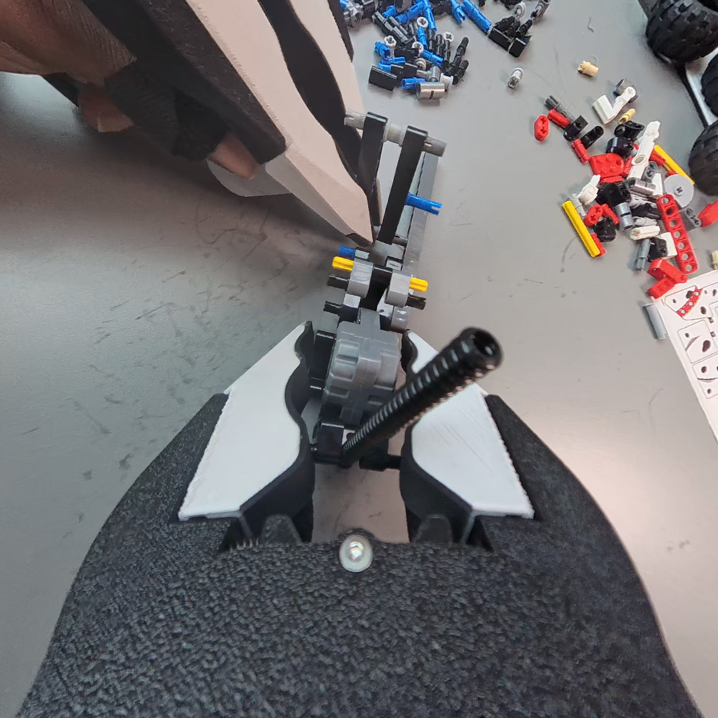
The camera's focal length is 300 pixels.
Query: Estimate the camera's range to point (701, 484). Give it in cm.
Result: 18.7
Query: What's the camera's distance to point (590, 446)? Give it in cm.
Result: 17.7
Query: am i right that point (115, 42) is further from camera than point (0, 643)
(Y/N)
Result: N.
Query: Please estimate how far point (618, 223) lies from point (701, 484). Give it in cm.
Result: 17.4
